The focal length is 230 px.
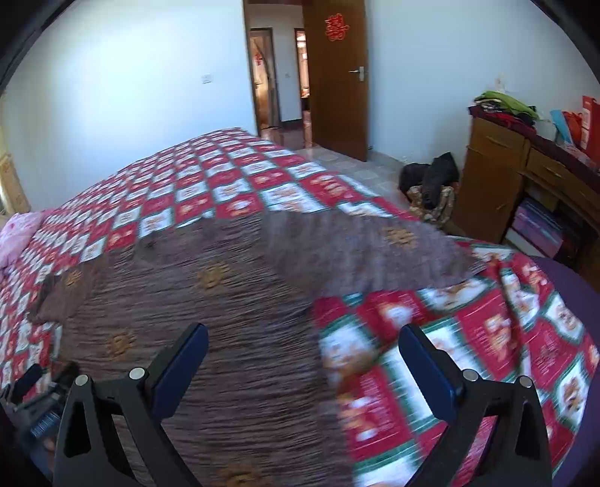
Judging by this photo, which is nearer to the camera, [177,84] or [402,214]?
[402,214]

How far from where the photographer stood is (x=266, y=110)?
11.229 ft

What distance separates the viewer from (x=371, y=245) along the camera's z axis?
0.967 feet

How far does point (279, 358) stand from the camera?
20.3cm

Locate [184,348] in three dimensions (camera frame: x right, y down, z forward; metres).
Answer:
(-0.047, 0.037, 0.079)

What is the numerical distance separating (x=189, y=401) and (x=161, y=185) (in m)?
0.64

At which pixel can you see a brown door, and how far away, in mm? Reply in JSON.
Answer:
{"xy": [337, 75], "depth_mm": 1766}

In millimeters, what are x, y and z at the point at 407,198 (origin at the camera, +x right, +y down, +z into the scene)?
(723, -407, 1439)

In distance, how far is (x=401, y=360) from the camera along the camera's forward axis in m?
0.17

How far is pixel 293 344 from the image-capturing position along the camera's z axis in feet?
0.69

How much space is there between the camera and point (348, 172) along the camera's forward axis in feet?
6.30

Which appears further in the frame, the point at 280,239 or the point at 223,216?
the point at 223,216

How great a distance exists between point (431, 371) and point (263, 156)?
698 mm

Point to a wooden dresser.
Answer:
[525,180]

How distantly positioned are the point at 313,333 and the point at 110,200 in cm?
84.6

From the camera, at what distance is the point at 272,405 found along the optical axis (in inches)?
6.63

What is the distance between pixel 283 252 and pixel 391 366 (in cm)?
18.7

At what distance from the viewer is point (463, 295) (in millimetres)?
221

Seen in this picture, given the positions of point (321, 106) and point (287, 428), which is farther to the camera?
point (321, 106)
